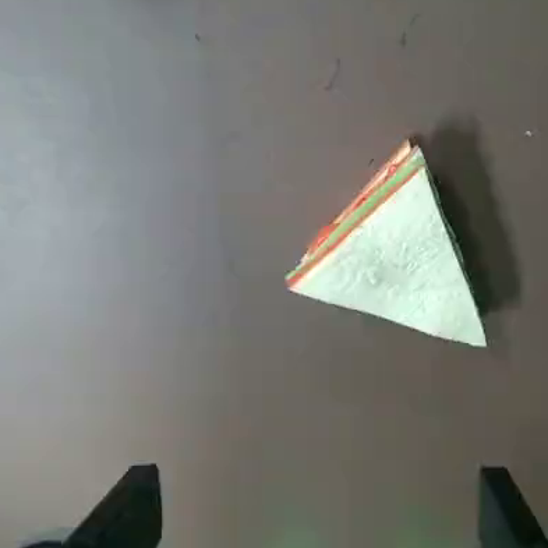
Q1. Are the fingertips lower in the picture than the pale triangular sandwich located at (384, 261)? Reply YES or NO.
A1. YES

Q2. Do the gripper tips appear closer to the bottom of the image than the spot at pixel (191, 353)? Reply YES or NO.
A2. YES

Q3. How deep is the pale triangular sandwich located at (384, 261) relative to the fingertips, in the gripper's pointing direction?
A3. 195 mm

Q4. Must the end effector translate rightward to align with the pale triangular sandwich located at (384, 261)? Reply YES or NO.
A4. YES

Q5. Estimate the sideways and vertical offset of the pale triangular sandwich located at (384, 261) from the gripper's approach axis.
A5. right 27 mm; up 47 mm

